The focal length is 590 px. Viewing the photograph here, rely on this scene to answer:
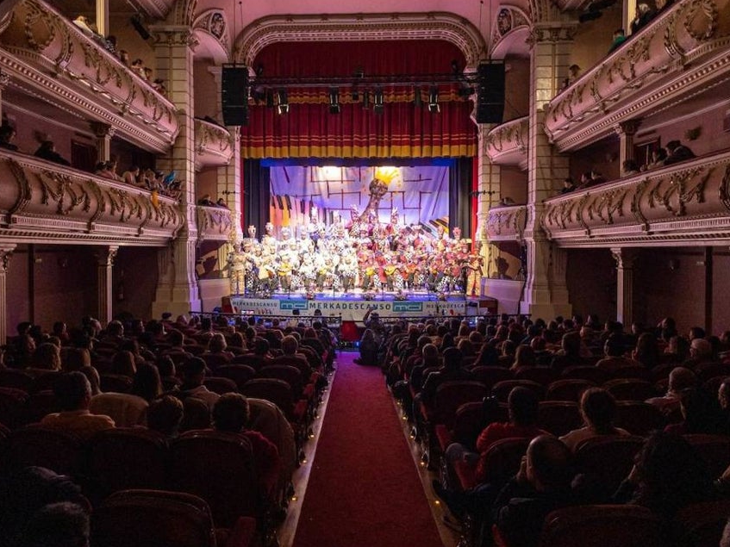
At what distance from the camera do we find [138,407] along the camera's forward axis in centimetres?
383

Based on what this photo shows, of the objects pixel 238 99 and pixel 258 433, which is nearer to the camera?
pixel 258 433

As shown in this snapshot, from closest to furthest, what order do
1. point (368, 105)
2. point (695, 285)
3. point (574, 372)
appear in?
point (574, 372)
point (695, 285)
point (368, 105)

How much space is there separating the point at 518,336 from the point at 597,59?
11225 mm

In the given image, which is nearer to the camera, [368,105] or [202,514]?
[202,514]

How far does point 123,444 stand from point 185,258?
534 inches

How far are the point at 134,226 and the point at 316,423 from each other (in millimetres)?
7597

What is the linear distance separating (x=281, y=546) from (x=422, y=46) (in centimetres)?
1926

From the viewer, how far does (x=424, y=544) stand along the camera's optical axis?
3.84 m

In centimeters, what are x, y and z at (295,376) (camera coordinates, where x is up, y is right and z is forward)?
(-101, -69, 575)

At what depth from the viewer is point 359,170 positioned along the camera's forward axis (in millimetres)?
22671

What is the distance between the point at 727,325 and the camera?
38.6 feet

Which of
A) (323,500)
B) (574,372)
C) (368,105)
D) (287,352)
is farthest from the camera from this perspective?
(368,105)

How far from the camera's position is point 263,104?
19949 millimetres

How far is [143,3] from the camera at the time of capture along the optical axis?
1512cm

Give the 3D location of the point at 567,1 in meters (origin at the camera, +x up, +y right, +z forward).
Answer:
(7.00, 5.17, 15.39)

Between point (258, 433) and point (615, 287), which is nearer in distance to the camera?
point (258, 433)

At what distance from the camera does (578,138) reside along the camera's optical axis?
14640 mm

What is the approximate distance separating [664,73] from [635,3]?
316cm

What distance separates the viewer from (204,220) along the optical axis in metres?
16.7

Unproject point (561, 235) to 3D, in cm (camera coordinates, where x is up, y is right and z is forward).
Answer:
(92, 470, 1454)

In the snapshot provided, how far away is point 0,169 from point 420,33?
51.6ft

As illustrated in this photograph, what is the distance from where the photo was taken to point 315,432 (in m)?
6.44
